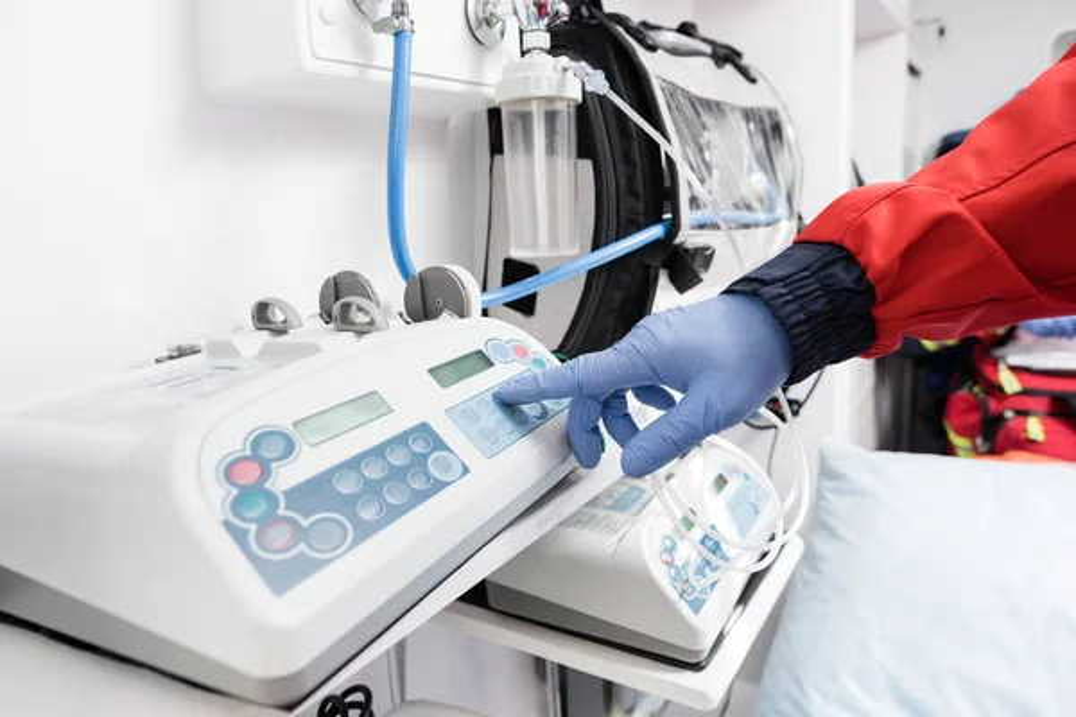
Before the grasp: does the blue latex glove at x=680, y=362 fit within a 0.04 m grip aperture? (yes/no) no
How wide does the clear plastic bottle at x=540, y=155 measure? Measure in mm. about 60 mm
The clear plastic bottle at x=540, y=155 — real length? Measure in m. about 0.170 m
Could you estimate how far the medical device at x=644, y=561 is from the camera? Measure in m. about 0.658 m
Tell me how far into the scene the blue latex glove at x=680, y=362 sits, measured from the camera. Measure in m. about 0.611 m
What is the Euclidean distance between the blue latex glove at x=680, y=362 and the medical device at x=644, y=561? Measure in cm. about 14.1 cm
